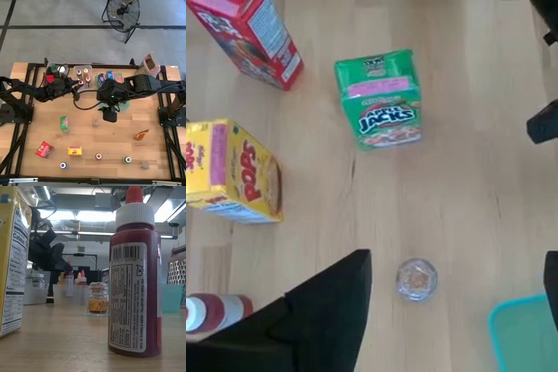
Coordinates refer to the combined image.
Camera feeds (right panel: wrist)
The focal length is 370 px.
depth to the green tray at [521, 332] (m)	0.389
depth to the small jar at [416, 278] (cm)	34.9
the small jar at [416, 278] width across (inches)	1.5
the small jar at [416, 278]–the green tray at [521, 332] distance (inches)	5.2
